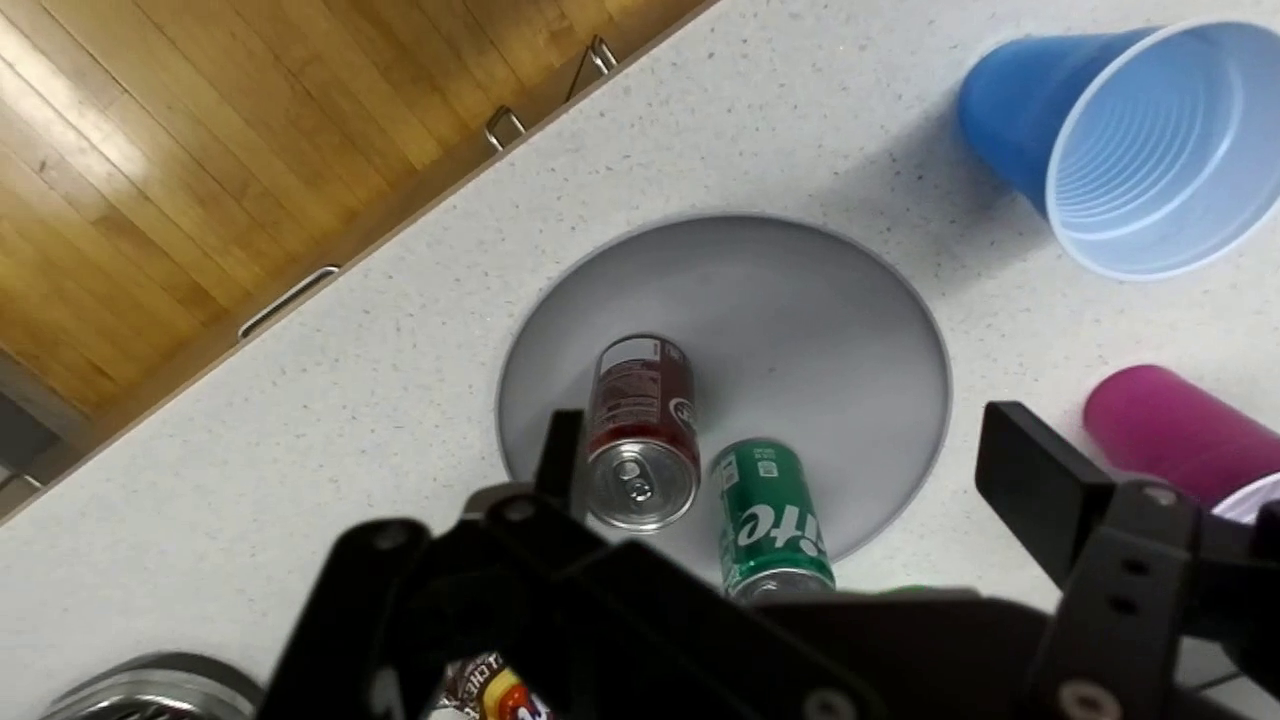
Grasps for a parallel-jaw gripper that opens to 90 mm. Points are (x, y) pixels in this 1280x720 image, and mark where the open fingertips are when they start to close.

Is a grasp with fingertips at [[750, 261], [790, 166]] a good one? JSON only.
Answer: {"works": true}

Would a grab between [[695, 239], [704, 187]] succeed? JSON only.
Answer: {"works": true}

